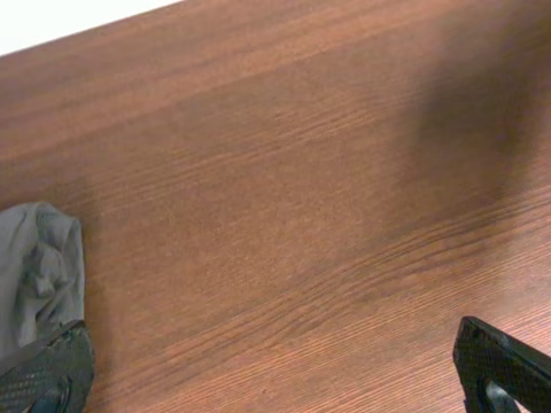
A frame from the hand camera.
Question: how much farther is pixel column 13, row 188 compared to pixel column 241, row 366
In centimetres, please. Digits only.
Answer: 6.7

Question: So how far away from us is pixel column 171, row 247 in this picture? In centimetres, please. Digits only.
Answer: 35.0

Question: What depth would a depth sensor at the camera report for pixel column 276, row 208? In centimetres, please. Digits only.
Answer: 36.1

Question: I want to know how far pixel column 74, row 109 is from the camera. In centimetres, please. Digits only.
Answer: 41.1

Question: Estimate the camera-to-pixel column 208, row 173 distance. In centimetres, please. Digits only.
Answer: 37.7

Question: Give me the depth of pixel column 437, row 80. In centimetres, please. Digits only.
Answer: 41.0

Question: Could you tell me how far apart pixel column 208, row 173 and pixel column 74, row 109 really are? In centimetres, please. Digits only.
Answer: 17.6

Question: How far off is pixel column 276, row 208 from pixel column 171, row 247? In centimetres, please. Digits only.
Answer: 10.5

